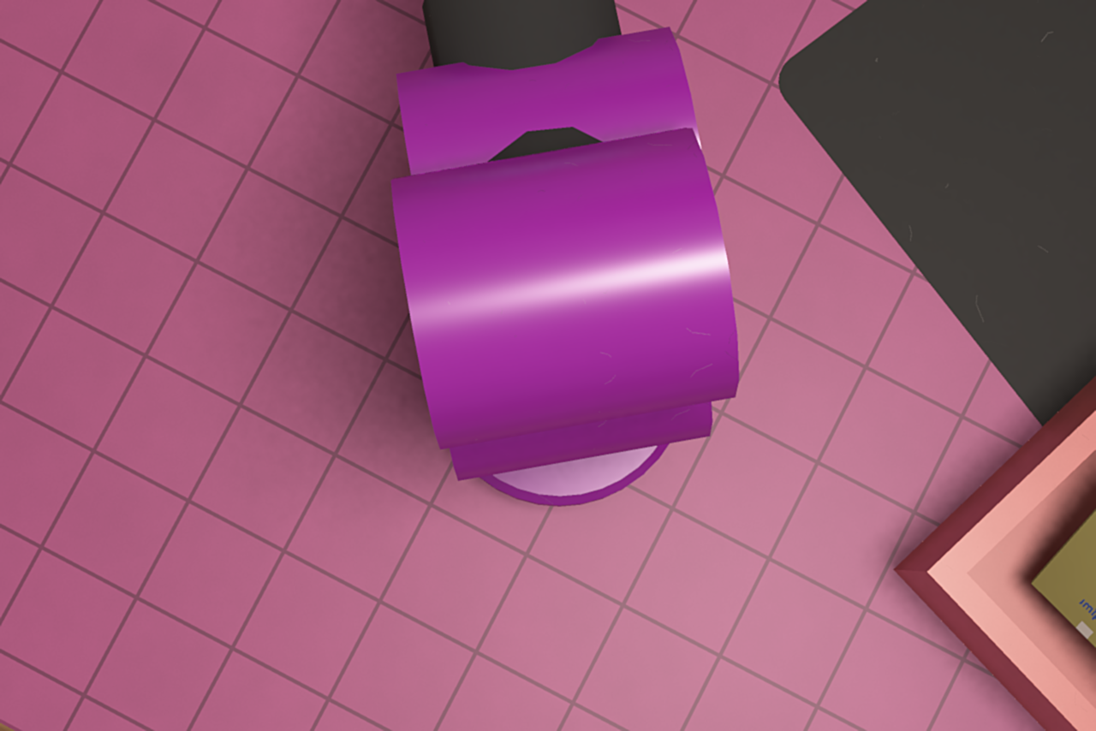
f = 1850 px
[INFO] the spot at pixel [601, 186] camera depth: 55.1cm
[INFO] the spot at pixel [1069, 604] camera depth: 80.2cm
[INFO] the spot at pixel [425, 65] distance from viewpoint: 86.6cm
